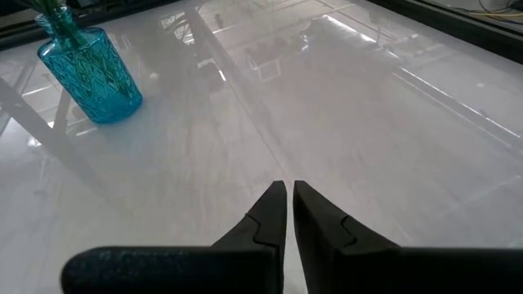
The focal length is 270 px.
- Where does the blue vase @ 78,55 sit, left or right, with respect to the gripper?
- Left.
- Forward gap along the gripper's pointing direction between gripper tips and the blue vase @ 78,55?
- 169 mm.
